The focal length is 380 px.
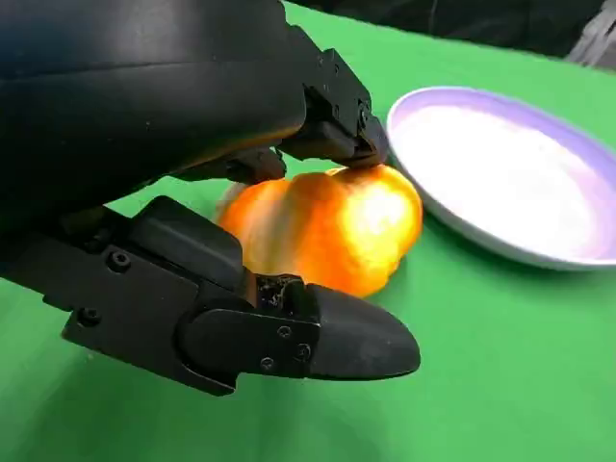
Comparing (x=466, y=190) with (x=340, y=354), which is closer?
(x=340, y=354)

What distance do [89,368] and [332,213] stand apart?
0.113 metres

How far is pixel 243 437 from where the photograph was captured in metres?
0.140

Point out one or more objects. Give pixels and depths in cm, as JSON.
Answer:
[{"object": "bun", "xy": [327, 232], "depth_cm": 14.7}]

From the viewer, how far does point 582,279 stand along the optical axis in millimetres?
231

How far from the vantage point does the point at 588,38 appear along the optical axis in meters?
0.885

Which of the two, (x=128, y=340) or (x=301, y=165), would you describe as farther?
(x=301, y=165)

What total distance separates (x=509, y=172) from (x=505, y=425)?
202 millimetres

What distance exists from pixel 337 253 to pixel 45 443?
12.1cm

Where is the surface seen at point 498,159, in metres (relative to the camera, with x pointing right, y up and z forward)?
(0.150, 0.060, 0.307)

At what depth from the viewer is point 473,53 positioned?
481mm

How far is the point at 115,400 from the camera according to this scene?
0.141m

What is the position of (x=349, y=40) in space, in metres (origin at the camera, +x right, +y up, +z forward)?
(0.042, 0.222, 0.436)

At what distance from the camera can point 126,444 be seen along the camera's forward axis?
0.434 feet

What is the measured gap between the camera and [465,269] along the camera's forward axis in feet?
0.719

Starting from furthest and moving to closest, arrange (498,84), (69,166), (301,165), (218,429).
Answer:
(498,84), (301,165), (218,429), (69,166)

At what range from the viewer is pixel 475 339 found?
7.40 inches

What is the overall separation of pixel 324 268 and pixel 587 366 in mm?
150
